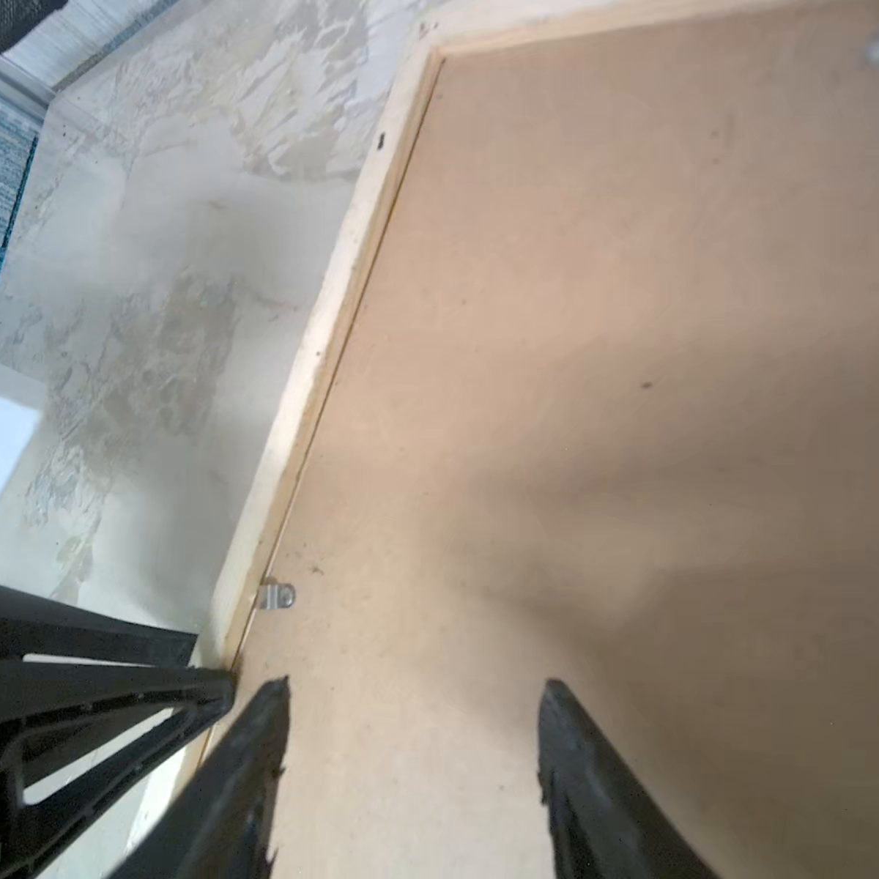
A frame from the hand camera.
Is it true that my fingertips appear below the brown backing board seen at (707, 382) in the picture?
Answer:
yes
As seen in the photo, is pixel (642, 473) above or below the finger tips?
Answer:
above
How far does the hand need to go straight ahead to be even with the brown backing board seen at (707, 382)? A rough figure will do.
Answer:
51mm
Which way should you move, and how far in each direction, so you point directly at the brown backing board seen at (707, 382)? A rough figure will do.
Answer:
right 74mm, up 43mm
